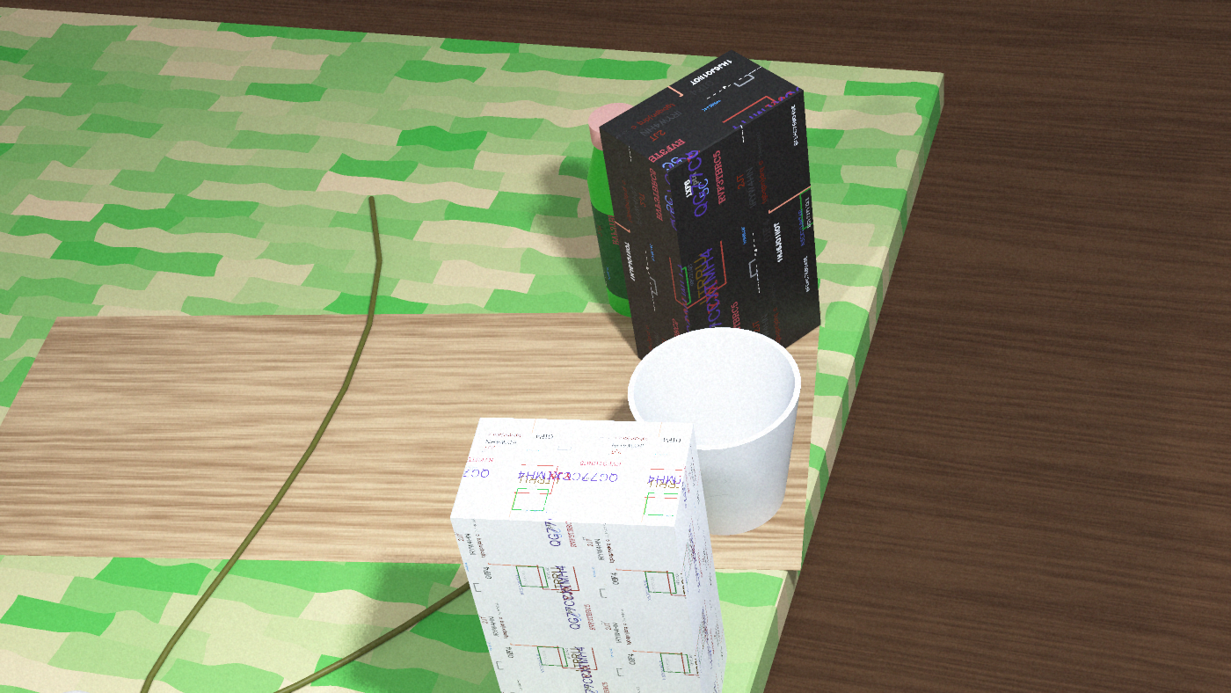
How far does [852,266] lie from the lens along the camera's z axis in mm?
1126

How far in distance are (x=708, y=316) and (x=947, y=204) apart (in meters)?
1.172

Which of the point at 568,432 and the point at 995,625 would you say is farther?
the point at 995,625

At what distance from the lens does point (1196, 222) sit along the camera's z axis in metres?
2.048

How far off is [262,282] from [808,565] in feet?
2.468

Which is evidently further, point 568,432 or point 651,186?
point 651,186

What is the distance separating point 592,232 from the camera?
118.4 centimetres

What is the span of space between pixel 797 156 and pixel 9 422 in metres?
0.516

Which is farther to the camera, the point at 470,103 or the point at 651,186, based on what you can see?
the point at 470,103

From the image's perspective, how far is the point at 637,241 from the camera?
100.8 centimetres

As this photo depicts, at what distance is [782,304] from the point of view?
3.463 ft

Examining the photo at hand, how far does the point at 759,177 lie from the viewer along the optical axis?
0.986 m

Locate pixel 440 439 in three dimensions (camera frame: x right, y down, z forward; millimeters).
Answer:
(-102, 54, 1063)

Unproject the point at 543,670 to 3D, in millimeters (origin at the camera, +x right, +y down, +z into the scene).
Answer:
(-34, 152, 853)

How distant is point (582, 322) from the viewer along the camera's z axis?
112.1 centimetres

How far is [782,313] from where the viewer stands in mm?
1060

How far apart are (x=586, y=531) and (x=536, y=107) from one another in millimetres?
578
